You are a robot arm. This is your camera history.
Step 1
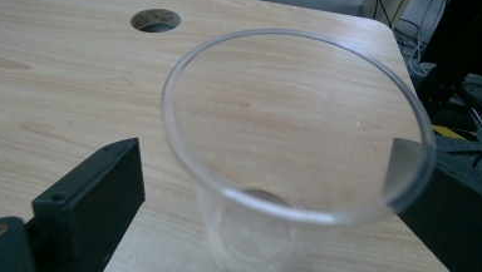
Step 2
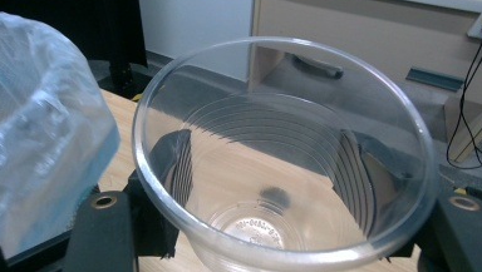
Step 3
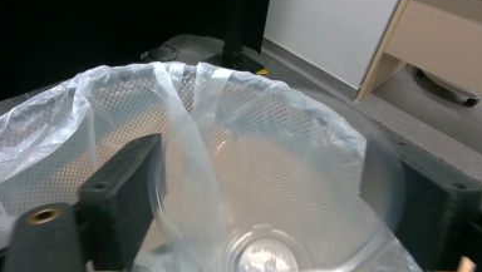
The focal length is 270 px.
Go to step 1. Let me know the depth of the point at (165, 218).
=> Maybe 148 millimeters.
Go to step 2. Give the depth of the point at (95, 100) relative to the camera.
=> It's roughly 172 millimeters from the lens.
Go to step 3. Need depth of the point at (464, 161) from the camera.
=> Roughly 1301 millimeters from the viewpoint.
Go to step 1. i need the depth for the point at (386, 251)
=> It's roughly 147 millimeters from the lens.
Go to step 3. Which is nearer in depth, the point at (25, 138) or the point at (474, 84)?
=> The point at (25, 138), I think.
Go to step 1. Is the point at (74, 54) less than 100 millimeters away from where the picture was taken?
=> No.
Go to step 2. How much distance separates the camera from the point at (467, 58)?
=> Looks like 1099 millimeters.
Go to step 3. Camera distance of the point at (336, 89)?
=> About 1650 millimeters.
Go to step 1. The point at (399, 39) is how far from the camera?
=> Its depth is about 1456 millimeters.
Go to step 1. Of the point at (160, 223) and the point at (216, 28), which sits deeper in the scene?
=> The point at (216, 28) is deeper.
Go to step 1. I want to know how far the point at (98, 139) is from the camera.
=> The depth is 178 millimeters.
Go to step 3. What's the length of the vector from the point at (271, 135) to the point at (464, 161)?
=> It's about 1518 millimeters.
